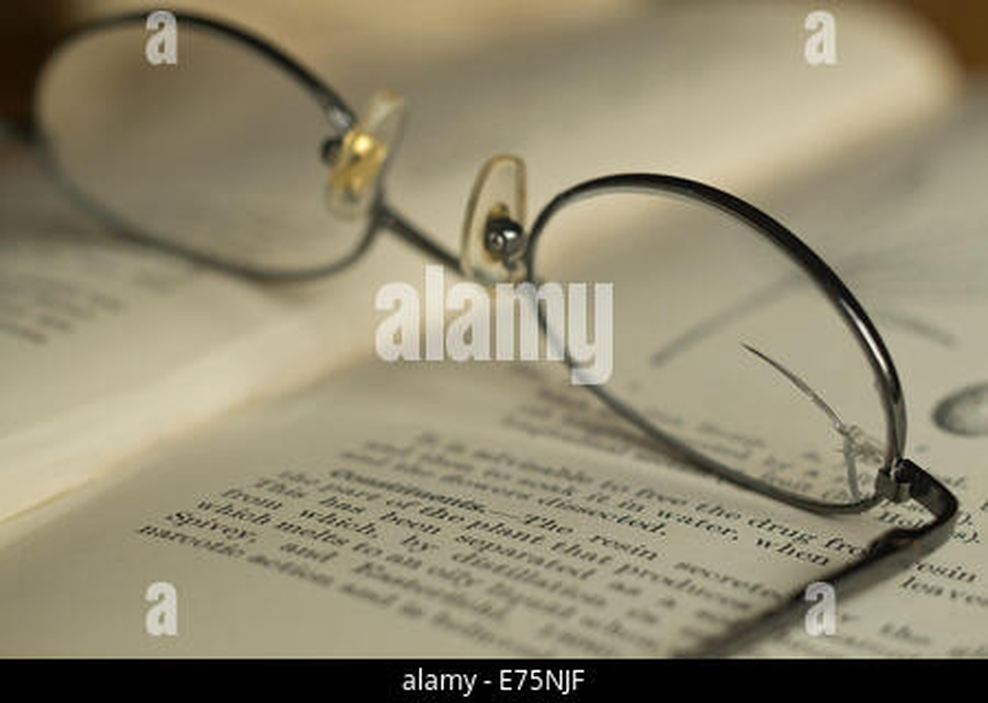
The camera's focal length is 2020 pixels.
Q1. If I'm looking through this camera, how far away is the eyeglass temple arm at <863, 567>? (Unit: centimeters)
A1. Depth: 21.1 cm.

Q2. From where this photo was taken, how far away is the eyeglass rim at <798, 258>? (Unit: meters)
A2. Close to 0.222 m.

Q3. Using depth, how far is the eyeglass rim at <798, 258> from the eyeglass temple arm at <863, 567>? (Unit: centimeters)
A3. I get 3.5 cm.

